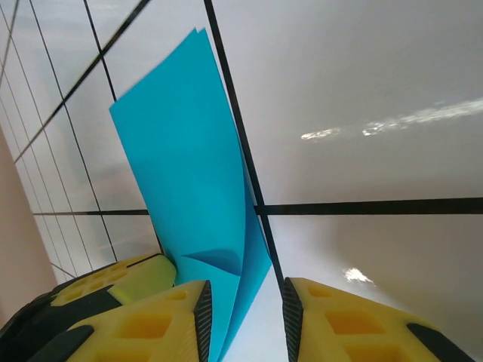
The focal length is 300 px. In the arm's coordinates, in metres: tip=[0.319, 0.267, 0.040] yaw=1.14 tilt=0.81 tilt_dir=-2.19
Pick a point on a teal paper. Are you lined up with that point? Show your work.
Teal paper: at (173, 121)
Where the gripper would land if lowered vertically: (299, 259)
Error right in the picture: about -0.072 m
Error up in the picture: about 0.046 m
Picture right, in the arm's axes = (cos(yaw), sin(yaw)) = (cos(1.14), sin(1.14)) = (0.418, 0.909)
Picture up, in the arm's axes = (-sin(yaw), cos(yaw)) = (-0.909, 0.418)
Move = error right * picture right + error up * picture up = -0.072 * (0.418, 0.909) + 0.046 * (-0.909, 0.418) = (-0.072, -0.046) m
Target = tip + move = (0.319, 0.267) + (-0.072, -0.046) = (0.247, 0.221) m
Length of the move = sqrt((-0.072)^2 + (-0.046)^2) = 0.085 m
Lined up (within 0.02 m)? 0.085 >= 0.02, so no
